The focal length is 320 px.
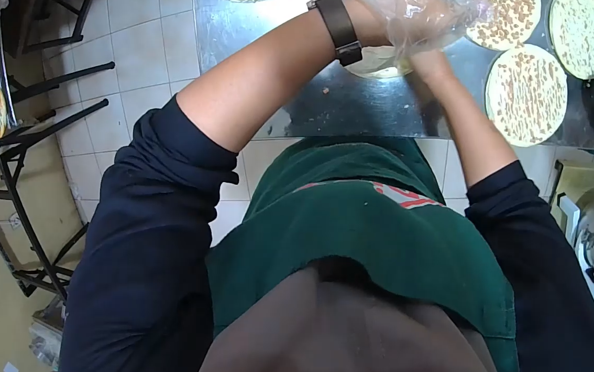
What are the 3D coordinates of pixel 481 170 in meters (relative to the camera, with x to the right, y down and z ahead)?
(0.223, -0.020, 0.344)

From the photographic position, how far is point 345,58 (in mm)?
211

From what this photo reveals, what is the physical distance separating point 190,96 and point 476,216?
1.102 ft

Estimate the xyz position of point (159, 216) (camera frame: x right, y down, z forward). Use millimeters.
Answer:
(-93, 20, 203)

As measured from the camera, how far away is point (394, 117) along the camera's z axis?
55.9cm

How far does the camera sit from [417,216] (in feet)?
0.717

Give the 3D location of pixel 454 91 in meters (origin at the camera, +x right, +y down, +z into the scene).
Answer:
(0.194, -0.118, 0.352)

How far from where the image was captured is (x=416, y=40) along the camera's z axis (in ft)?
0.613

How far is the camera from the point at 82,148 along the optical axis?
1519 mm

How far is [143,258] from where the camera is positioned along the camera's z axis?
0.185m

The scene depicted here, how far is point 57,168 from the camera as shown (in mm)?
1367

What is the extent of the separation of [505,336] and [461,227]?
106 millimetres

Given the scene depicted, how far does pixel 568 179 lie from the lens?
1186 mm

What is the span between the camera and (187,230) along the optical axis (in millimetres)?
207
